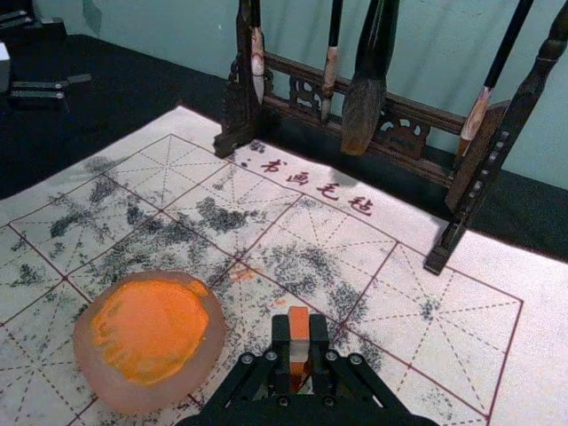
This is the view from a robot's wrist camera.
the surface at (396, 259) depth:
290 millimetres
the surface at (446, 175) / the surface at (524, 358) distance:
139 millimetres
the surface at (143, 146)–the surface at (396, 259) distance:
311 millimetres
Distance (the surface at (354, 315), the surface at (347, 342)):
21 millimetres
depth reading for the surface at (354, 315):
255 millimetres
